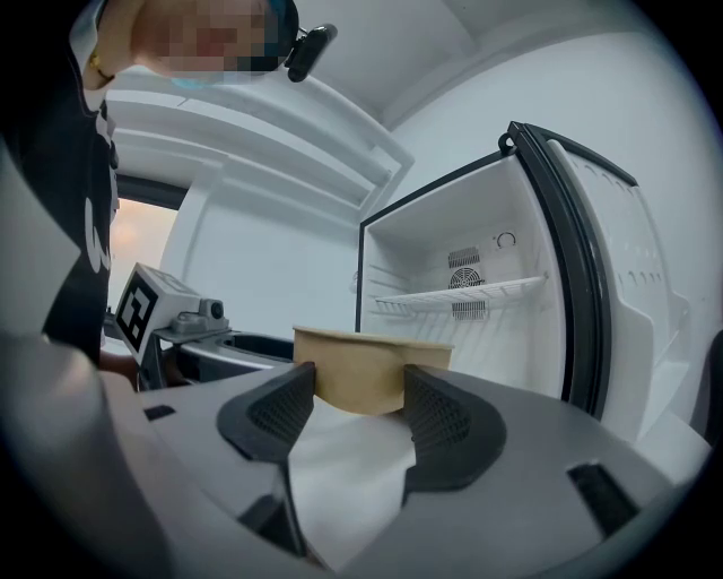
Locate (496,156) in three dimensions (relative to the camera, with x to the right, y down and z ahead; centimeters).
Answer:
(23.1, -22.2, 20.7)

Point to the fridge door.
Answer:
(610, 284)

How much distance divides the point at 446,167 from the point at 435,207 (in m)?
0.555

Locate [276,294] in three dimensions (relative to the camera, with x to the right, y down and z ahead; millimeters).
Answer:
(-424, 46, 785)

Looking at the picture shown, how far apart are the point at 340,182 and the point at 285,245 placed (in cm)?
61.2

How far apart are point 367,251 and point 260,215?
2.312ft

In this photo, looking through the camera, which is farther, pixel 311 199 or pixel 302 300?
pixel 311 199

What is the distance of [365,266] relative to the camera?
44.2 cm

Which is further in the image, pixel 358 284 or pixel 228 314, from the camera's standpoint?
pixel 228 314

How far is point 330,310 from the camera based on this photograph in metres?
0.949

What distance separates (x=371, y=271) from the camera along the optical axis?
0.448 metres

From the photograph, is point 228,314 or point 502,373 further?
point 228,314

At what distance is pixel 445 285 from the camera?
18.46 inches

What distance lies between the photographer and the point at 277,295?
0.785 meters

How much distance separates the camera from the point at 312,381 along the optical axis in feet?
0.307

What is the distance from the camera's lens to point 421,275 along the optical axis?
538 mm

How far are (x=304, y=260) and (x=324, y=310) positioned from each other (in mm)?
297

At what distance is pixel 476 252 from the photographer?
0.413 meters
